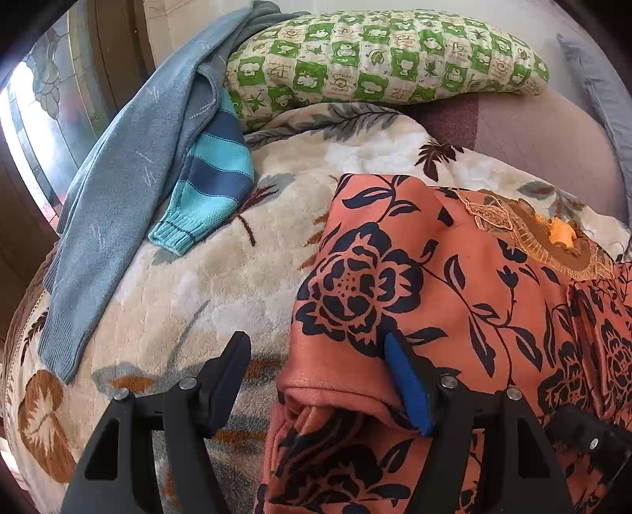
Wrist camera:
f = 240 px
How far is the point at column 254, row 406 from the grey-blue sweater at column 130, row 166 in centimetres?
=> 28.9
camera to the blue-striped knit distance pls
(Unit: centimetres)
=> 23.7
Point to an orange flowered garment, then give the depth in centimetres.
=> column 454, row 300, 12.2 cm
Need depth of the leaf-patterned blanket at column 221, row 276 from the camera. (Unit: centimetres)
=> 16.6
